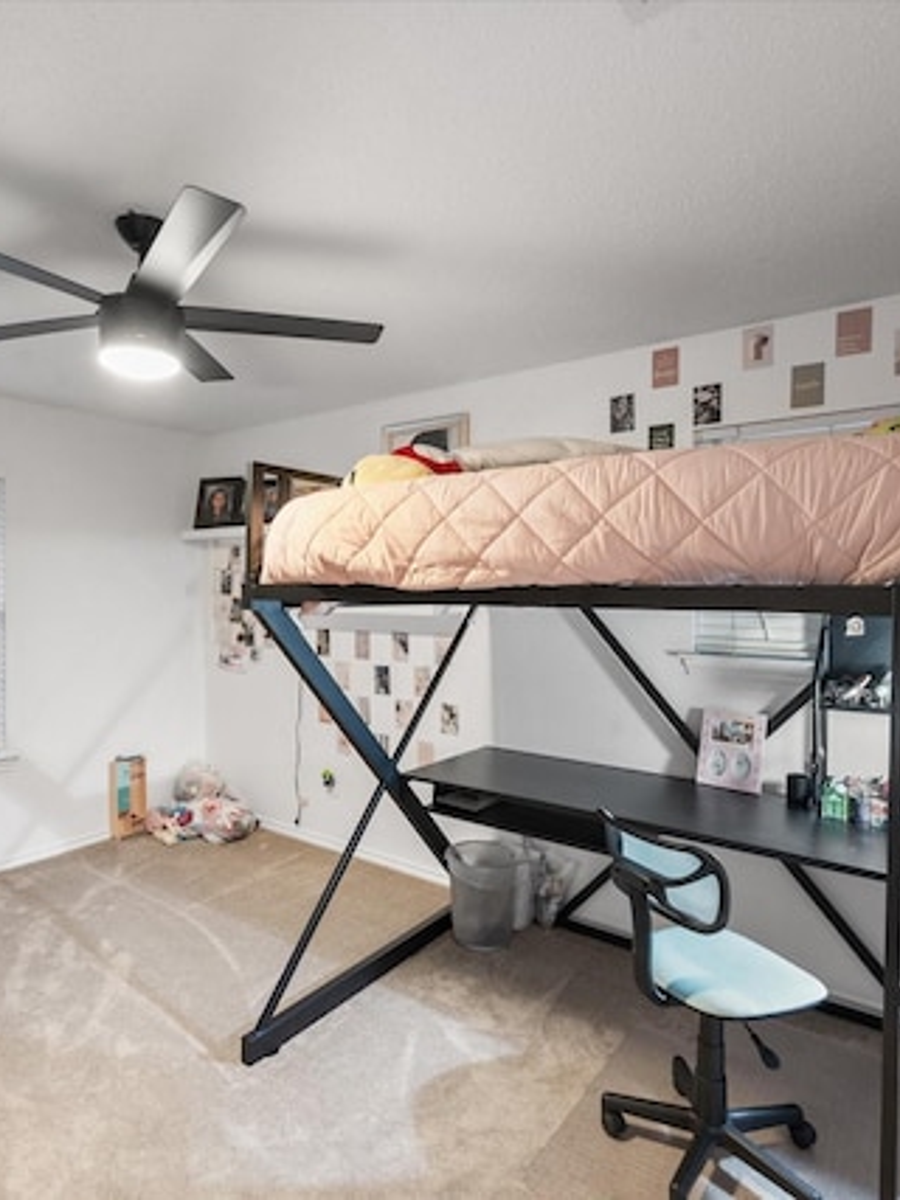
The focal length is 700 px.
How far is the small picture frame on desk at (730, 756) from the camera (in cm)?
244.9
